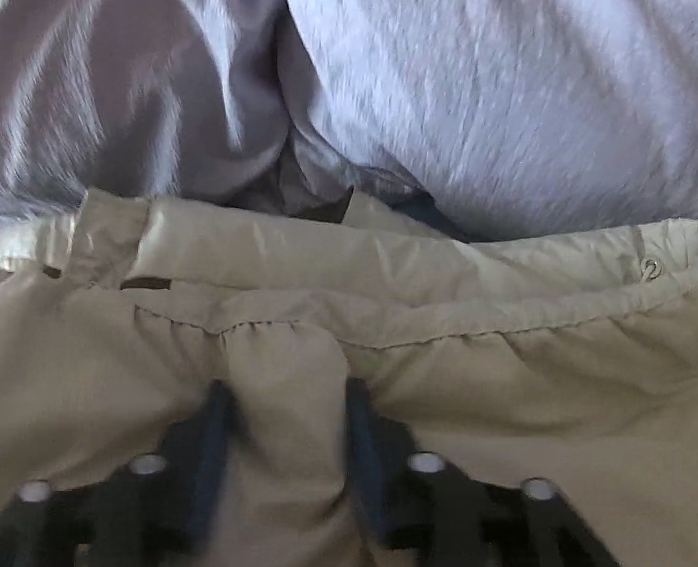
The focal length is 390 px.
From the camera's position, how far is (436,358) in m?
0.126

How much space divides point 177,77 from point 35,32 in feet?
0.305

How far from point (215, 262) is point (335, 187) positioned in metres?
0.104

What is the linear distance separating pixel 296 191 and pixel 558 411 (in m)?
0.185

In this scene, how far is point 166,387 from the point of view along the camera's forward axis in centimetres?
11.1

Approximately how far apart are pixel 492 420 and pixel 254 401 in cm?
8.0

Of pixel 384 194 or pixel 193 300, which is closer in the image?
pixel 193 300

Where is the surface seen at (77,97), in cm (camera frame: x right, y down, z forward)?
(-14.2, -10.5, 15.2)

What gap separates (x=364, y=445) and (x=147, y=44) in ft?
0.667

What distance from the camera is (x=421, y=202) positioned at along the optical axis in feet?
0.712

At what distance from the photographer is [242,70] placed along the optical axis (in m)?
0.163

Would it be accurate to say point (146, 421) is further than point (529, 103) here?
No

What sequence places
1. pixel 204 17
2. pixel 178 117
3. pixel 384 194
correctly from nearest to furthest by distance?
1. pixel 204 17
2. pixel 178 117
3. pixel 384 194

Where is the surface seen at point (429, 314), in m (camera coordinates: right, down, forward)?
(0.029, 0.011, 0.134)

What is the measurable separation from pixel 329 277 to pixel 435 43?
9.9 centimetres

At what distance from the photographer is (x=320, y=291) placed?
138 mm

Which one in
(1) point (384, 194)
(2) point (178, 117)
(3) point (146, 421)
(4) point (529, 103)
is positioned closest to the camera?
(3) point (146, 421)

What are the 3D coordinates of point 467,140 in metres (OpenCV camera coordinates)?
(0.051, -0.059, 0.147)

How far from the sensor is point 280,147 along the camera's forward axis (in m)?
0.209

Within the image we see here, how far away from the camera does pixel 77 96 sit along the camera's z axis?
151 mm

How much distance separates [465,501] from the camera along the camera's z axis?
0.216ft

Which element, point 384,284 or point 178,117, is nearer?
point 384,284

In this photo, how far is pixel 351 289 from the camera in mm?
145
